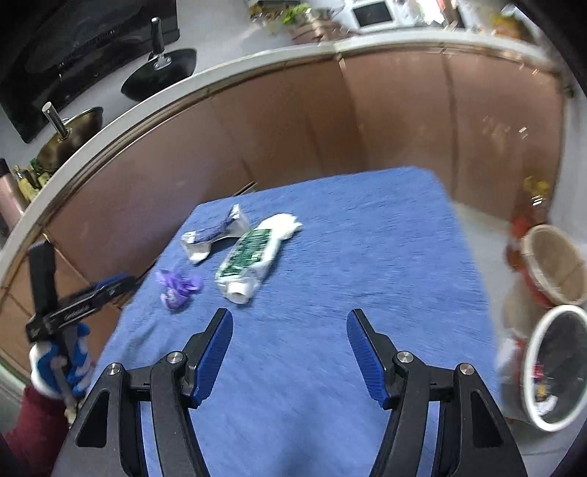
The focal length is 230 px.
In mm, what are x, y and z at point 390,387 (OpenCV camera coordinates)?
(35, 46, 63)

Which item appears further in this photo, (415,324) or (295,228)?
(295,228)

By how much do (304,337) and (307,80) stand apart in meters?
0.83

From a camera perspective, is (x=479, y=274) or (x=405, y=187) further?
(x=405, y=187)

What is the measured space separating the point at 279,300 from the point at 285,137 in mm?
617

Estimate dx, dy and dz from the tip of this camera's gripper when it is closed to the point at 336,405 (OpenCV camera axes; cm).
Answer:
(4.1, 9.6, 3.6)

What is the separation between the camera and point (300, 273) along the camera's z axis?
291 mm

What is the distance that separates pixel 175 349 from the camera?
27.3 centimetres

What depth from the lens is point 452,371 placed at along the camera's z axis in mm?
64

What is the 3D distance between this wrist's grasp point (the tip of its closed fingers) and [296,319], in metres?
0.12

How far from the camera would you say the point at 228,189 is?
645mm

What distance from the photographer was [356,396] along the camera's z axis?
0.17 meters

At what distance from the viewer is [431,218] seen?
10.65 inches

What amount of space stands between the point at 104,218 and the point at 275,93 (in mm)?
630

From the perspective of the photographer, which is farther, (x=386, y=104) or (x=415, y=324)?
(x=386, y=104)

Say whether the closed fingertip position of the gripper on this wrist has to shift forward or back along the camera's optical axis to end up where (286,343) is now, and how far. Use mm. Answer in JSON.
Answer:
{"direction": "forward", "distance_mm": 100}

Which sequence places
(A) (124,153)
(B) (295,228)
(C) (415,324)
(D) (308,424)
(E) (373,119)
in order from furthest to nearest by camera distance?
(E) (373,119) > (A) (124,153) > (B) (295,228) > (C) (415,324) > (D) (308,424)

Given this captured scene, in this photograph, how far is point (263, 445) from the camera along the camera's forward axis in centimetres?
15.5

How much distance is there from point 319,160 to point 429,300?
0.76 m

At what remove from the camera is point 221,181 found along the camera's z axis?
0.62 m

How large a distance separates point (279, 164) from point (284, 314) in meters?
0.60

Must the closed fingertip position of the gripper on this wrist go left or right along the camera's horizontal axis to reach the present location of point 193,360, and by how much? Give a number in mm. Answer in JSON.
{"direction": "left", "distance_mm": 37}

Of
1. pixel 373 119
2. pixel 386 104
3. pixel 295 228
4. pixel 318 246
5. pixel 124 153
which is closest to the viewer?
pixel 318 246

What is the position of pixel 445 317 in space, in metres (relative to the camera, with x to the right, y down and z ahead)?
(0.155, 0.061, 0.178)

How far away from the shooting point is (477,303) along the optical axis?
0.17 m

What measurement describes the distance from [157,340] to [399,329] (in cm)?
34.0

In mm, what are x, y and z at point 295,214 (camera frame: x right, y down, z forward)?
(9, -71, 389)
